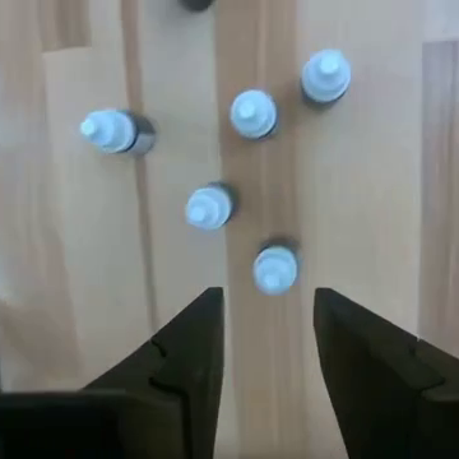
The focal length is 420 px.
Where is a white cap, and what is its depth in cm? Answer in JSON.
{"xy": [251, 107], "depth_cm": 14.7}
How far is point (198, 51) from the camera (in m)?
0.191
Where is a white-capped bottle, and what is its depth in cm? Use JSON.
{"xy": [209, 205], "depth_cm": 15.9}
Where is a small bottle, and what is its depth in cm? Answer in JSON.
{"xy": [119, 131], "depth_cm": 16.7}
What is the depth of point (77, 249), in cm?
22.0
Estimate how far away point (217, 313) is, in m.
0.089
